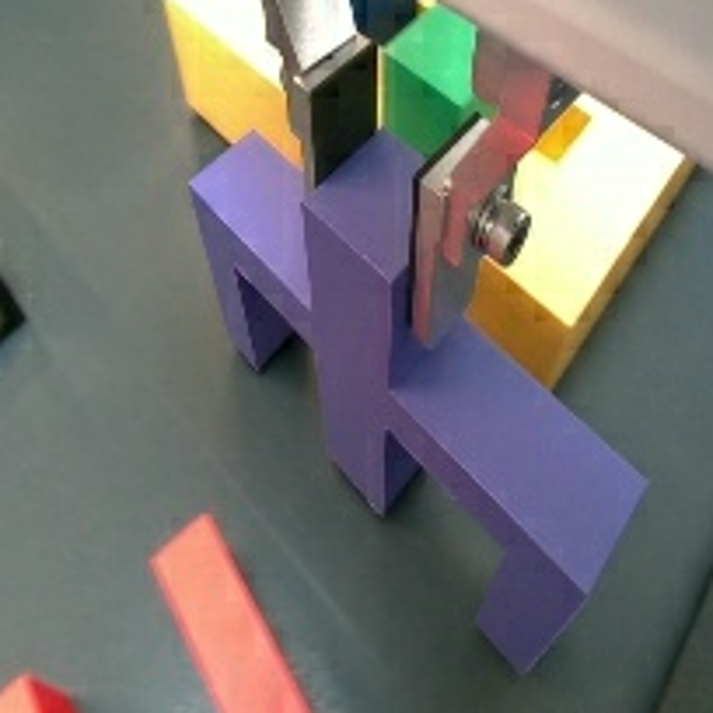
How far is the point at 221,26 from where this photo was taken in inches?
10.14

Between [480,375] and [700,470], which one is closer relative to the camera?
[480,375]

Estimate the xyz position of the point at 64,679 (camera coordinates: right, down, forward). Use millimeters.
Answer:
(-103, 85, 188)

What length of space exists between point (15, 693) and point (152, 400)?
0.10 metres

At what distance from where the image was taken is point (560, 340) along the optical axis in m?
0.19

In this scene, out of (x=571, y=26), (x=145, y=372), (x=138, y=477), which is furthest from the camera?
(x=145, y=372)

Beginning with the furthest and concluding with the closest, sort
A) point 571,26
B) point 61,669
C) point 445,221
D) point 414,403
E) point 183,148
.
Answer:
point 183,148, point 61,669, point 414,403, point 445,221, point 571,26

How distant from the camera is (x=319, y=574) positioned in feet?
0.67

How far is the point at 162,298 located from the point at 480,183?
18.7 cm

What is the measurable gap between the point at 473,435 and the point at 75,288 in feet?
0.67

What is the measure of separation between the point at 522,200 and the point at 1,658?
228mm

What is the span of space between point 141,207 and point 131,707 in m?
0.18

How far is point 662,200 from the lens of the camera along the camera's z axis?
0.23 metres

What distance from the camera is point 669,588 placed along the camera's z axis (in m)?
0.20

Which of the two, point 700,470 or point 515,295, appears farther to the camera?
point 700,470

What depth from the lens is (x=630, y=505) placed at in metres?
0.14

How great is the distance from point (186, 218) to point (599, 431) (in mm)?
211

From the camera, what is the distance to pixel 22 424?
230mm

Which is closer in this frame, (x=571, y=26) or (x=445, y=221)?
(x=571, y=26)

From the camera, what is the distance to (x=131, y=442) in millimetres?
227

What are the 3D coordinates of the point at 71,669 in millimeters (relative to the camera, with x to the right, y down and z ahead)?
(-101, 83, 189)

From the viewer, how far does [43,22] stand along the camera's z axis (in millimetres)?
354

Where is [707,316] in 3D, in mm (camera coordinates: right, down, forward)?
(165, -14, 255)
